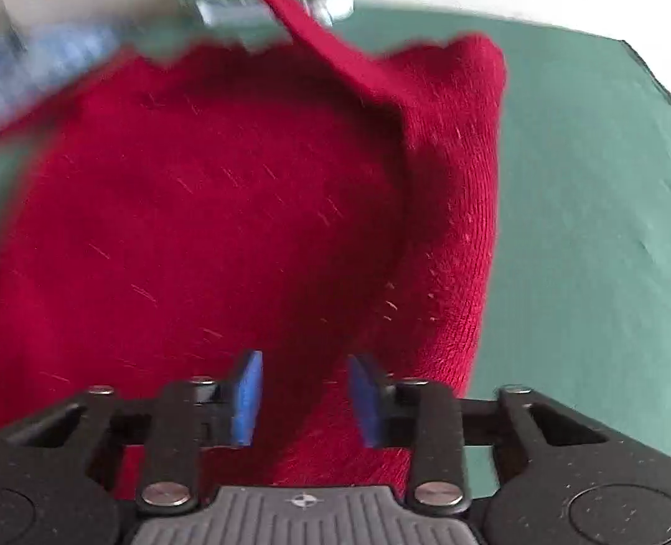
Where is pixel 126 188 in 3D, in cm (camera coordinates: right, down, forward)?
(-14.5, -5.8, 30.2)

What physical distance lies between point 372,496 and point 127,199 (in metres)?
0.287

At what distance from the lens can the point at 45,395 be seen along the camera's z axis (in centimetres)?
18.9

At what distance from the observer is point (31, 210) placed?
0.935 feet

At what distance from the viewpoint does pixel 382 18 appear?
1.955ft

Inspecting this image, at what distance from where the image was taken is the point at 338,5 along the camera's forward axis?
542mm

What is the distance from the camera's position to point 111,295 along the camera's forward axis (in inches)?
9.33

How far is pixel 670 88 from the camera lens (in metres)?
0.593

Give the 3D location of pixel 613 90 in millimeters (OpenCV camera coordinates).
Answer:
(327, -205, 448)

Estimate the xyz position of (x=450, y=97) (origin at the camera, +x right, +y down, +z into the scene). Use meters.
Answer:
(0.088, -0.130, 0.330)

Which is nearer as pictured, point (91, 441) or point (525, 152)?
point (91, 441)

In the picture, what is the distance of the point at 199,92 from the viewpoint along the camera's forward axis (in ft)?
1.307

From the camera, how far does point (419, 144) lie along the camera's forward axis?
0.968 ft

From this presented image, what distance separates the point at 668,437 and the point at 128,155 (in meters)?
0.398

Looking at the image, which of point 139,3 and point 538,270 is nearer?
point 538,270

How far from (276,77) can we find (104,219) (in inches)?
8.59

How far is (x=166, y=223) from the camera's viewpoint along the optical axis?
10.94 inches

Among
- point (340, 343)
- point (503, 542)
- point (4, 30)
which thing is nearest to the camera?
point (503, 542)

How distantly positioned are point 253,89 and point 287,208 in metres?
0.172

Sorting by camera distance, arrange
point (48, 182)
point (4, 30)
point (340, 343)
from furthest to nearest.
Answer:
1. point (4, 30)
2. point (48, 182)
3. point (340, 343)

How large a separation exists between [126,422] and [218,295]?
0.526 ft

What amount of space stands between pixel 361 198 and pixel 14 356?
221mm

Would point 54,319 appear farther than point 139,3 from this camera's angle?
No
